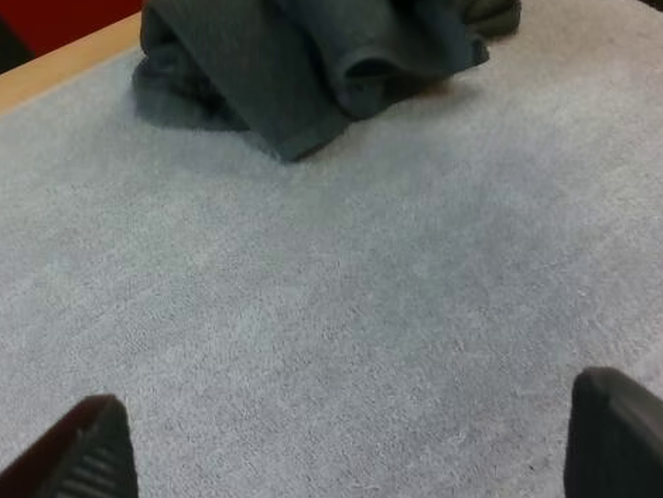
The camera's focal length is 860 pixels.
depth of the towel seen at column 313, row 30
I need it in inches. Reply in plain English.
The z-distance from the camera to the towel seen at column 313, row 30 is 20.7 inches.
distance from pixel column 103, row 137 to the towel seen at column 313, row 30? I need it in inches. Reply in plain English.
The straight-line distance between pixel column 103, row 137 and the towel seen at column 313, row 30 is 5.8 inches.
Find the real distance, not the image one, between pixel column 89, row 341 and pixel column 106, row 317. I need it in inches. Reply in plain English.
As the crow flies, pixel column 89, row 341 to pixel column 106, row 317 is 0.6 inches.
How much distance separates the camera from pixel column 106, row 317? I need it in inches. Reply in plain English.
The distance between the lens and pixel column 106, row 317 is 17.8 inches.
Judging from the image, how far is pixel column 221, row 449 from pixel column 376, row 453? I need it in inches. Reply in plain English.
In the real scene, pixel column 221, row 449 and pixel column 376, row 453 are separated by 2.9 inches, point to point.
